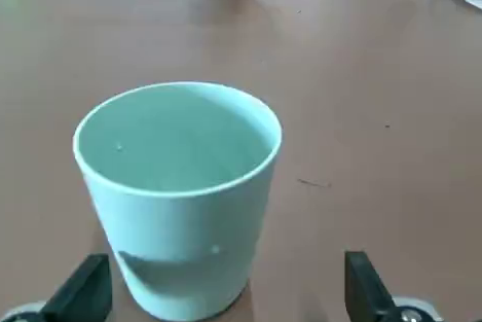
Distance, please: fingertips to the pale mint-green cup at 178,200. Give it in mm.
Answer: approximately 49 mm
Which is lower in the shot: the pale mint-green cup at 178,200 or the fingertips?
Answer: the fingertips
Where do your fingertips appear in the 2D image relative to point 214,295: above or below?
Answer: above
